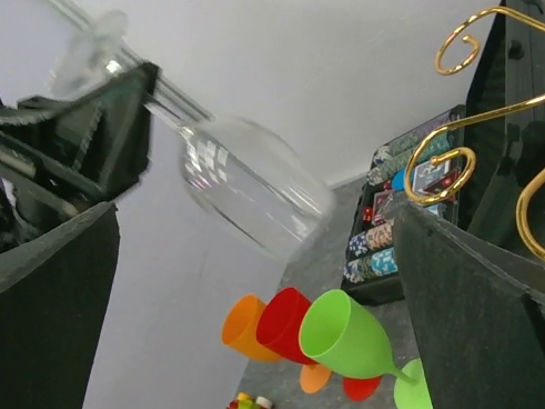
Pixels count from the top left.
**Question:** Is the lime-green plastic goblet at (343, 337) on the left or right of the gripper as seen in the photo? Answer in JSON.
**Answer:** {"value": "right"}

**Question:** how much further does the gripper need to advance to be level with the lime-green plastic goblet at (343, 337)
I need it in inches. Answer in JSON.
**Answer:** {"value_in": 4}

